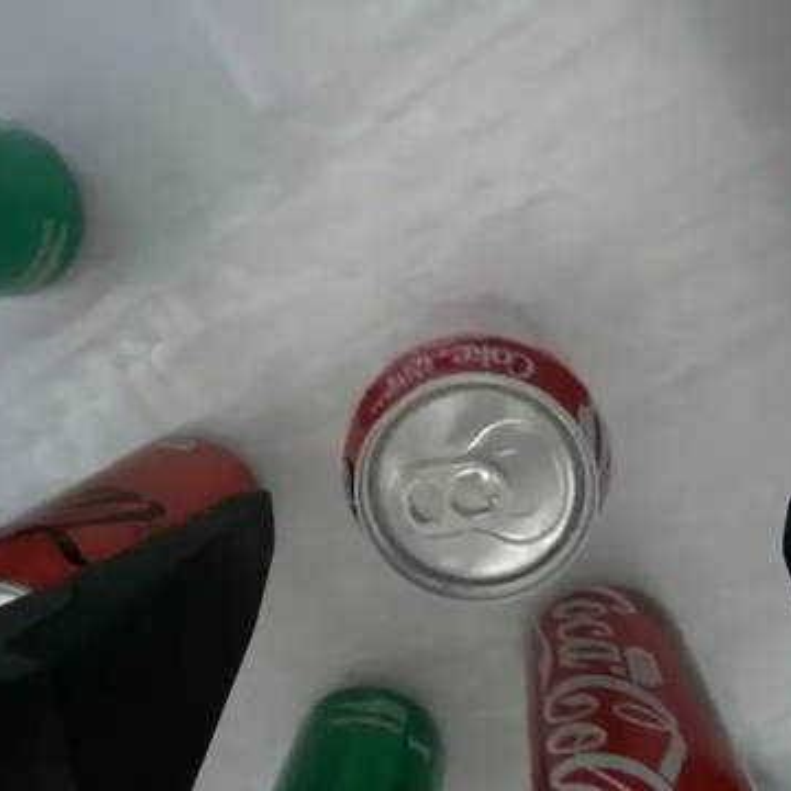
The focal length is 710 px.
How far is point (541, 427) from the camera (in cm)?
15.6
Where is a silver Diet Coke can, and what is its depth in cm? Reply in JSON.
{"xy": [473, 440], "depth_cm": 15.8}
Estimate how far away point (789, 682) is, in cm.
29.7
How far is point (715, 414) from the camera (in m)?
0.274
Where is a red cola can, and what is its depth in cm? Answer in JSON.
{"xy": [137, 502], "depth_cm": 21.4}
